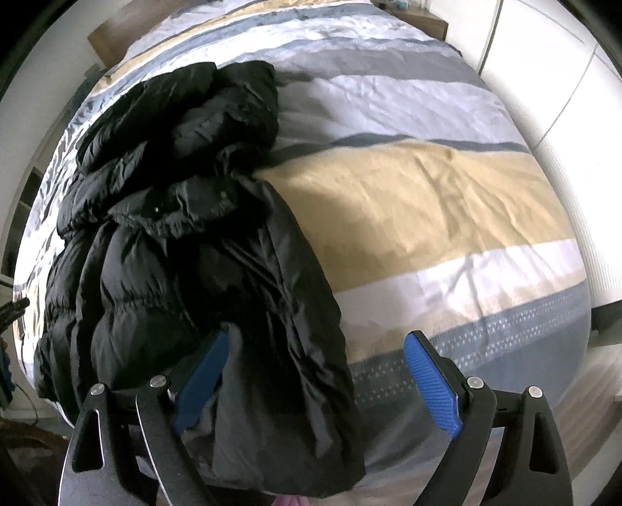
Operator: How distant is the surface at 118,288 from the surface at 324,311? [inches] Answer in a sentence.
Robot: Between the surface at 324,311 and the surface at 118,288, the distance is 8.2 inches.
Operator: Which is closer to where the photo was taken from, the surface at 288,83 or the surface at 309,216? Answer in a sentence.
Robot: The surface at 288,83 and the surface at 309,216 differ in depth, and the closer of them is the surface at 309,216.
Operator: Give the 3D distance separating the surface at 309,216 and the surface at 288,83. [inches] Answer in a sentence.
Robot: The estimated distance from the surface at 288,83 to the surface at 309,216 is 11.5 inches.
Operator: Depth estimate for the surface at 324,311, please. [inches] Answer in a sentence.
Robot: The surface at 324,311 has a depth from the camera of 7.6 inches.
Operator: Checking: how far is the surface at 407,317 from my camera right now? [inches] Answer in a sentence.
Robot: From the viewpoint of this photo, the surface at 407,317 is 8.7 inches away.
